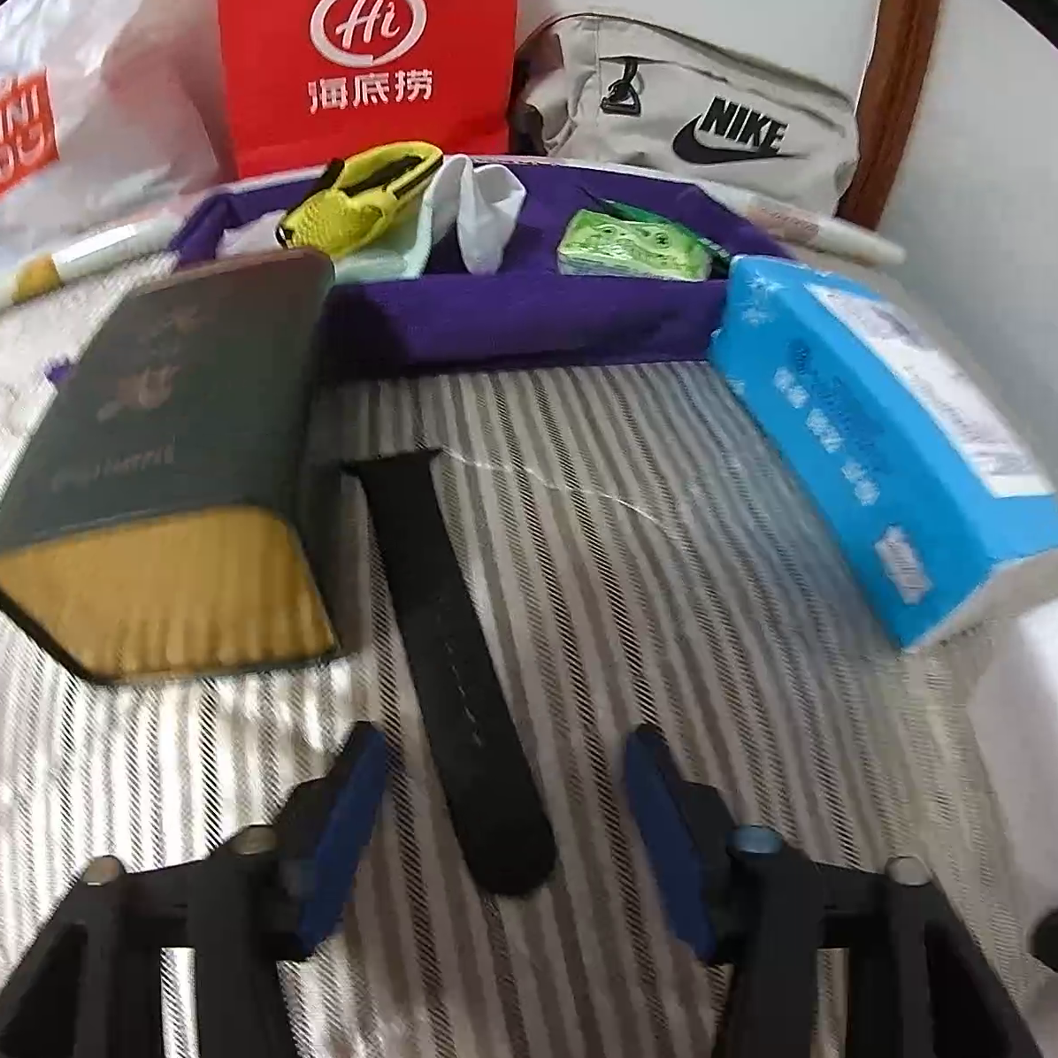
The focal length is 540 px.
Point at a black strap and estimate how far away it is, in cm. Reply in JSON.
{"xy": [442, 637], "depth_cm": 14.1}
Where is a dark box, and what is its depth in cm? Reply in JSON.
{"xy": [185, 460], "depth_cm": 8.5}
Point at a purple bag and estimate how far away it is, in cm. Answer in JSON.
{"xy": [514, 318], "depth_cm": 18.1}
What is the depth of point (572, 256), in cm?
22.5
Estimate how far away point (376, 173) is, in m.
0.219
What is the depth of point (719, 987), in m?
0.097
